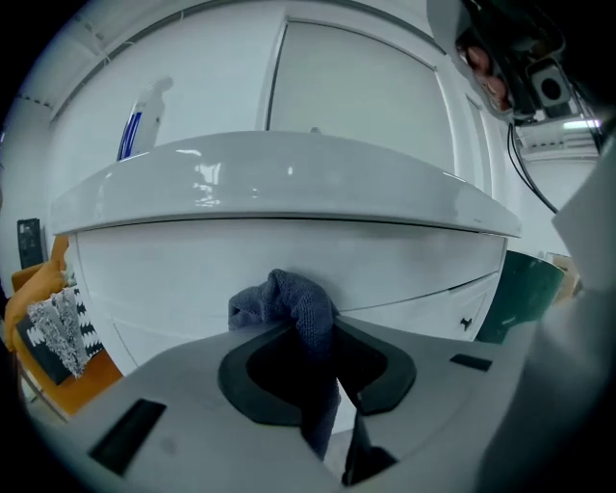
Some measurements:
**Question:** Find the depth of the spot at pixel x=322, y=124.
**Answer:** 68.1 centimeters

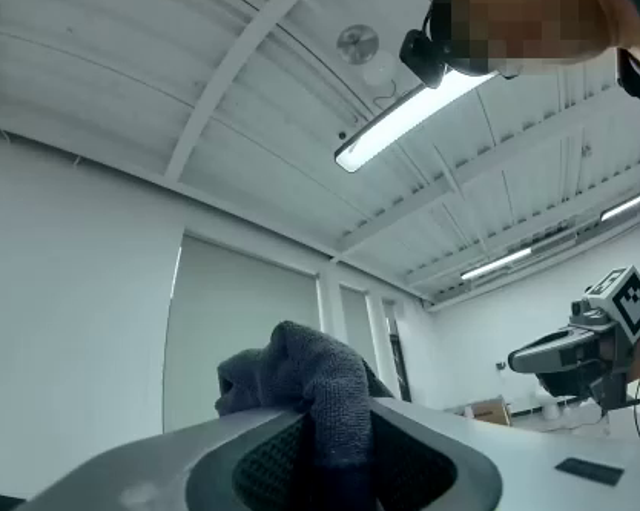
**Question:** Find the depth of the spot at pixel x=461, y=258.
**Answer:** 318.1 centimeters

